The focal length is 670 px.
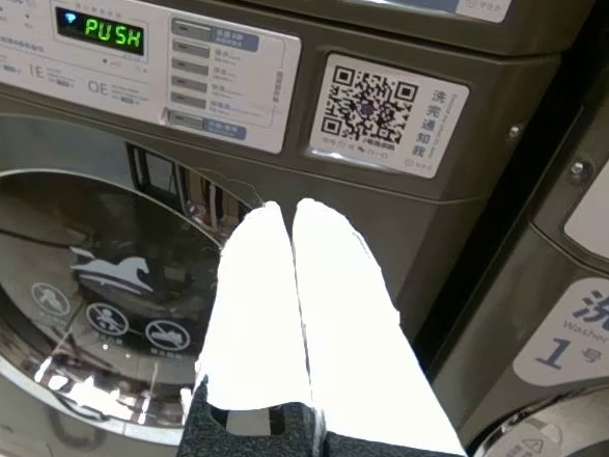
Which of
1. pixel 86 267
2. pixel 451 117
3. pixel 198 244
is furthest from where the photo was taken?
pixel 86 267

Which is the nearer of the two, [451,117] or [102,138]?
[451,117]

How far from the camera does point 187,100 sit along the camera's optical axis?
0.52 m

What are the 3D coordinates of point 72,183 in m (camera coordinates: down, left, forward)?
(-0.044, 0.227, 0.640)

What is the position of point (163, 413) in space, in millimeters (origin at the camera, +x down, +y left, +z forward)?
(250, 192, 893)

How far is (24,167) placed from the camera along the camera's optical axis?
2.074ft

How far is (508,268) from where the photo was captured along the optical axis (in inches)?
23.51

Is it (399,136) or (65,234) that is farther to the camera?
(65,234)

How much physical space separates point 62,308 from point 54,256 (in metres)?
0.09

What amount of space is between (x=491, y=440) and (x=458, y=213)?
0.29 meters

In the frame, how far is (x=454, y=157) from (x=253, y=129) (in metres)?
0.15

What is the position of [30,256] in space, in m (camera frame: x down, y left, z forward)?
(0.031, 0.313, 0.743)

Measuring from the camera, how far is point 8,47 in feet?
1.70

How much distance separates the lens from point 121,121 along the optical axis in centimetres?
54.9

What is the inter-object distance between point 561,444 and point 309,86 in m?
0.45

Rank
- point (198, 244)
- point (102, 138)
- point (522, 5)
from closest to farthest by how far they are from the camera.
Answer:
point (522, 5), point (102, 138), point (198, 244)

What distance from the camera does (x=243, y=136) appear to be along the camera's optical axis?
539 millimetres

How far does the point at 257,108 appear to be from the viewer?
0.52 meters

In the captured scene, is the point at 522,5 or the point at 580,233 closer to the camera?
the point at 522,5

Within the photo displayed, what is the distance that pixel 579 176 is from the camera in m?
0.51

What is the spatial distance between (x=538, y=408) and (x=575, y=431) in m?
0.04

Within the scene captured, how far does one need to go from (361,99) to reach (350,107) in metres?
0.01

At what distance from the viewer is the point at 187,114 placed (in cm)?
53.1
